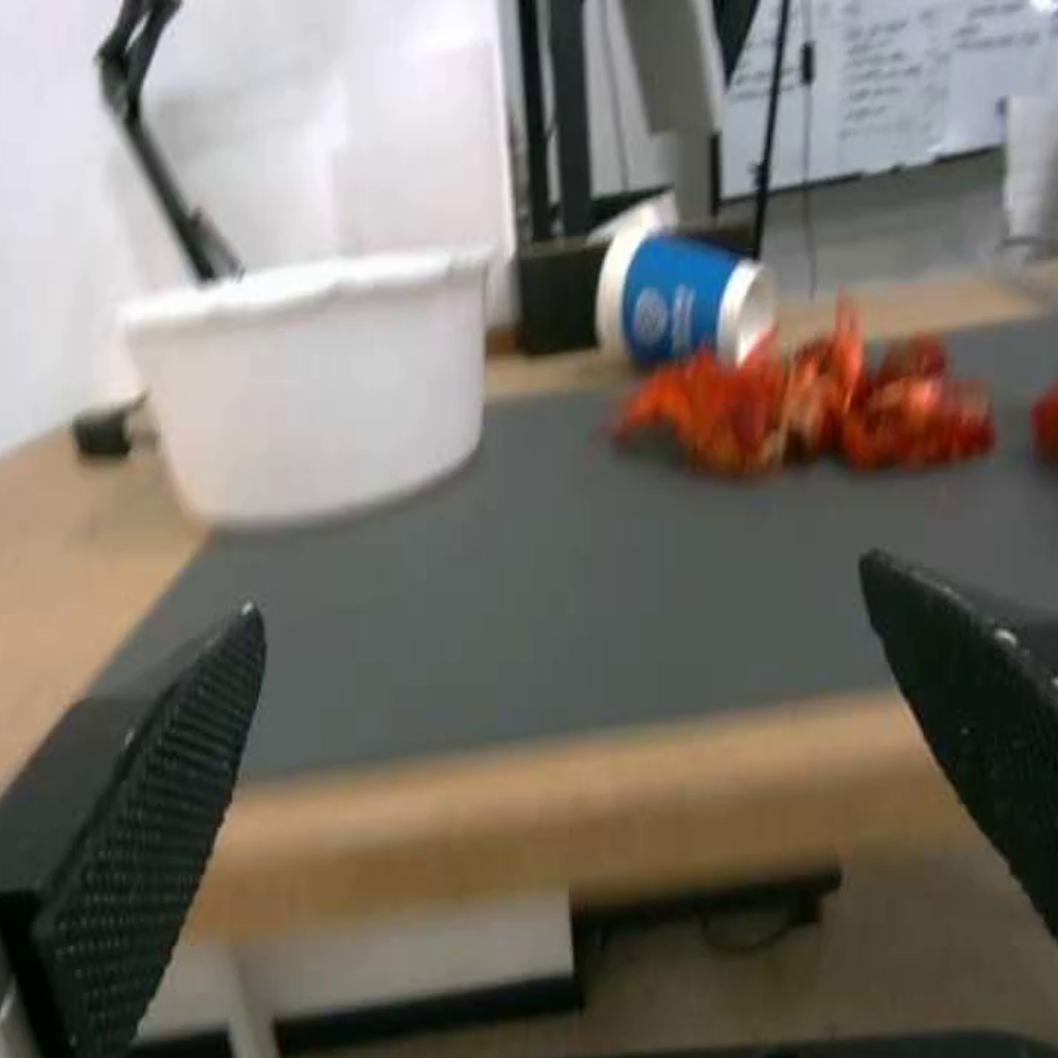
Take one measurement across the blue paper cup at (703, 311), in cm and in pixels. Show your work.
Real span ≈ 13.3 cm
Edge pixels: (597, 288), (771, 327)
Span in the image = √((771 - 597)² + (327 - 288)²) = 178 px
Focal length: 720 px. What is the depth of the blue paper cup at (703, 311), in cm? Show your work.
Distance = focal length × real span / span in the image = 720 × 13.3 / 178 = 53.8 cm
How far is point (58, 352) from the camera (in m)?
0.783
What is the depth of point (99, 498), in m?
0.489
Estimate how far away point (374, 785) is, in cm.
19.8
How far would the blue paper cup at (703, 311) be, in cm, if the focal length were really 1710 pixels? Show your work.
Distance = focal length × real span / span in the image = 1710 × 13.3 / 178 = 127.8 cm
